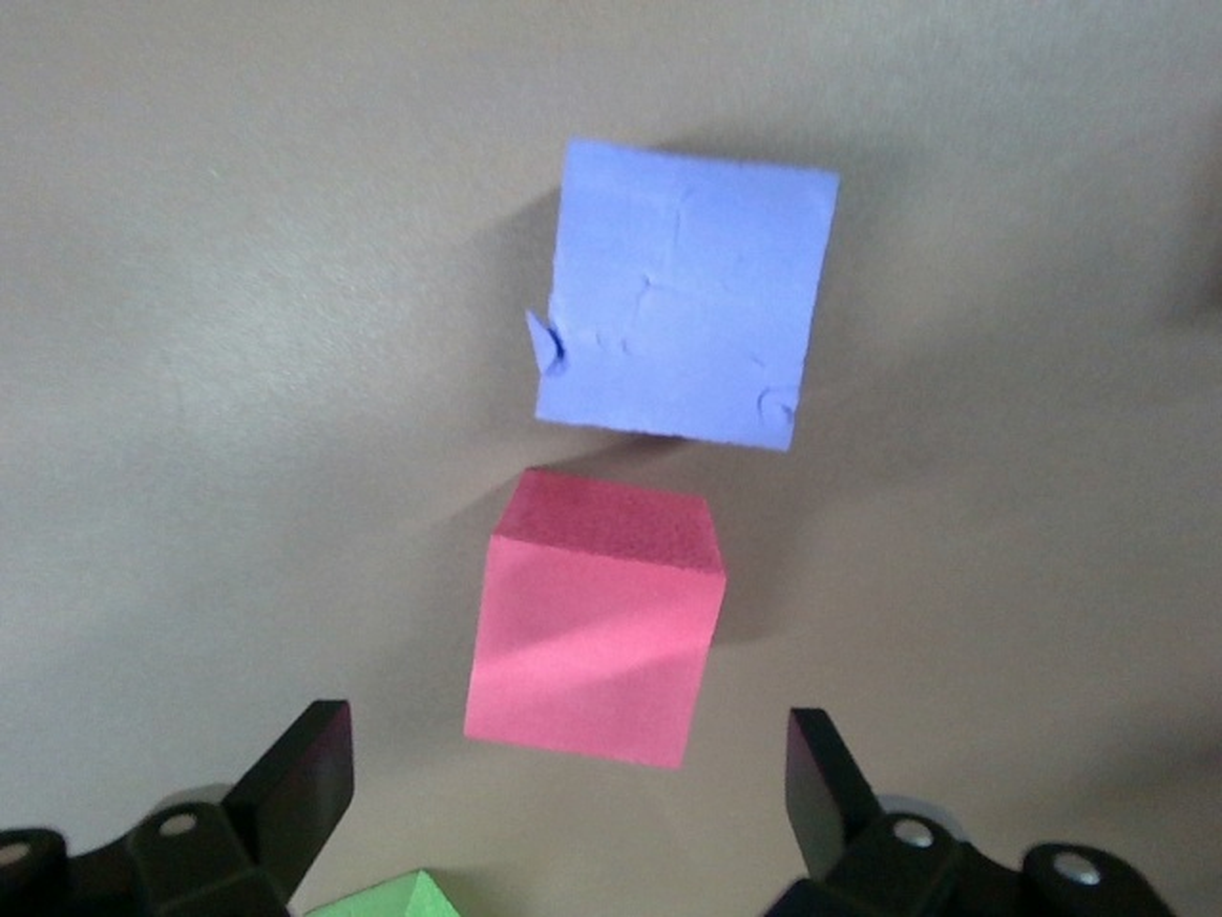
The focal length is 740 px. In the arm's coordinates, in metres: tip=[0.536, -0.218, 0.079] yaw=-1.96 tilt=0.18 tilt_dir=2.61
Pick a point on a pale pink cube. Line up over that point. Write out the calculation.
Pale pink cube: pixel (604, 577)
Where the gripper would land: (579, 678)
Gap right in the image: about 0.007 m
Gap up in the image: about 0.028 m
Image right, in the arm's axes = (cos(yaw), sin(yaw)) = (cos(-1.96), sin(-1.96)) = (-0.379, -0.925)
Image up, in the arm's axes = (-sin(yaw), cos(yaw)) = (0.925, -0.379)
Move = gap right * image right + gap up * image up = 0.007 * (-0.379, -0.925) + 0.028 * (0.925, -0.379) = (0.023, -0.017) m
Target = tip + move = (0.536, -0.218) + (0.023, -0.017) = (0.559, -0.235) m
Length of the move = sqrt(0.023^2 + (-0.017)^2) = 0.029 m
Already lined up (within 0.02 m)? 0.029 >= 0.02, so no
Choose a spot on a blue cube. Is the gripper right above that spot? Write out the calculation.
Blue cube: pixel (690, 258)
Where the gripper would land: (579, 678)
Gap right in the image: about 0.028 m
Gap up in the image: about 0.103 m
Image right, in the arm's axes = (cos(yaw), sin(yaw)) = (cos(-1.96), sin(-1.96)) = (-0.379, -0.925)
Image up, in the arm's axes = (-sin(yaw), cos(yaw)) = (0.925, -0.379)
Move = gap right * image right + gap up * image up = 0.028 * (-0.379, -0.925) + 0.103 * (0.925, -0.379) = (0.085, -0.065) m
Target = tip + move = (0.536, -0.218) + (0.085, -0.065) = (0.621, -0.283) m
Length of the move = sqrt(0.085^2 + (-0.065)^2) = 0.107 m
Lined up (within 0.02 m)? 0.107 >= 0.02, so no
